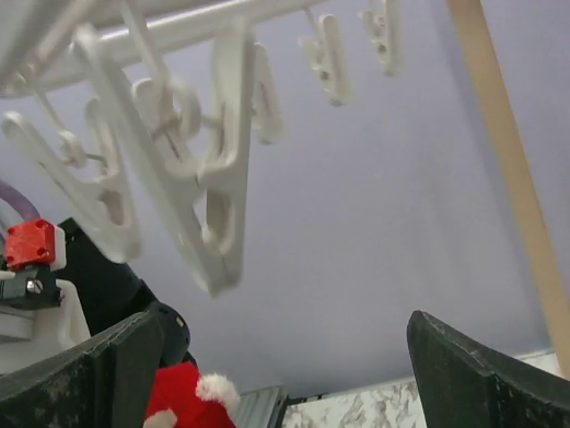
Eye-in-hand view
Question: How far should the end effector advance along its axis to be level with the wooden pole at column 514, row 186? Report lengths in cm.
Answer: 24.3 centimetres

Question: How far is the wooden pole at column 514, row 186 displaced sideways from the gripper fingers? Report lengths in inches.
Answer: 8.5 inches to the right

